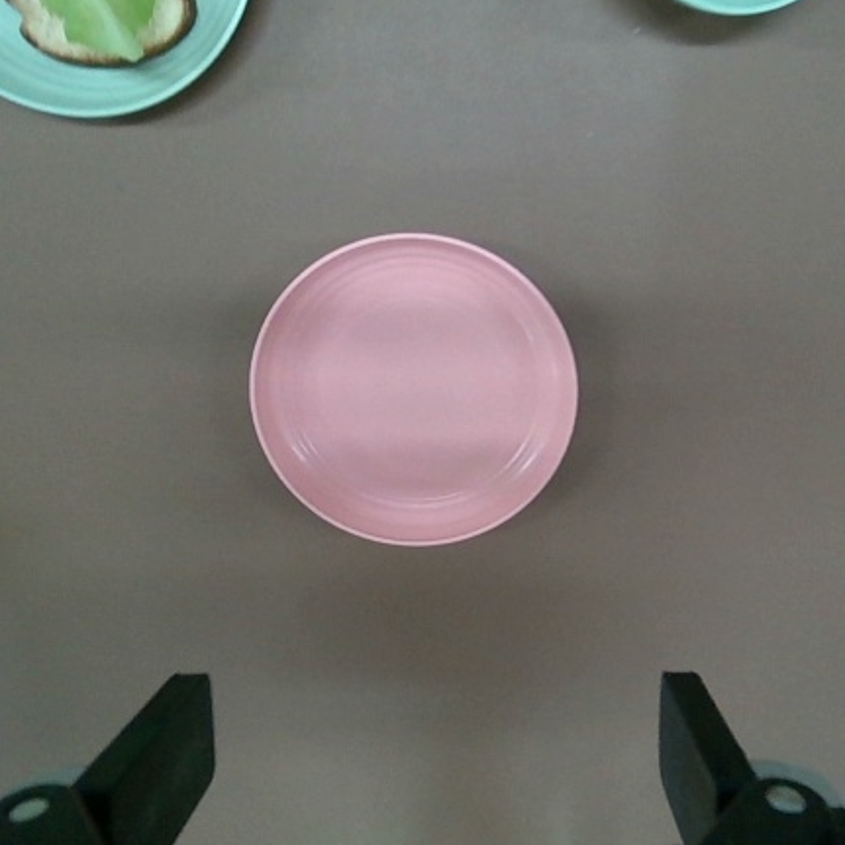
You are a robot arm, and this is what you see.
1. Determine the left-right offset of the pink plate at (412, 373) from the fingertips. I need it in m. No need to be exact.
Left by 0.04 m.
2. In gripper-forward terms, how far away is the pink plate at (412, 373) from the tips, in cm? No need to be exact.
32 cm.
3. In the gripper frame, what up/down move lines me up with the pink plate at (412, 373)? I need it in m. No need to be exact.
Up by 0.05 m.
